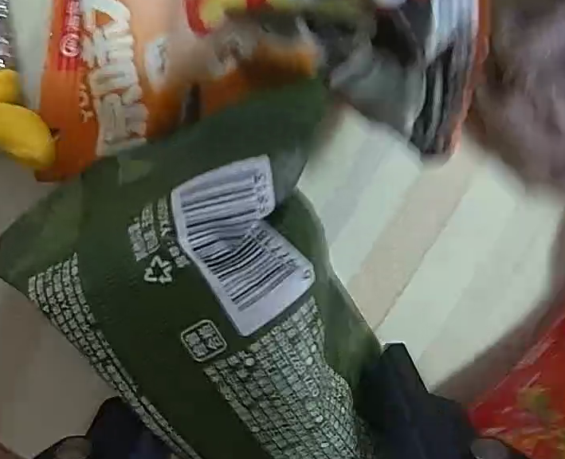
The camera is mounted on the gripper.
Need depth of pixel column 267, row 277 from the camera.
73 millimetres
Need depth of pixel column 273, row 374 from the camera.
75 millimetres
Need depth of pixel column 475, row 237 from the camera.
134 millimetres
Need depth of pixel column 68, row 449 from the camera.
72 millimetres
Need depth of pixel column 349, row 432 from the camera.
85 millimetres
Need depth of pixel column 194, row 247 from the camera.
71 millimetres
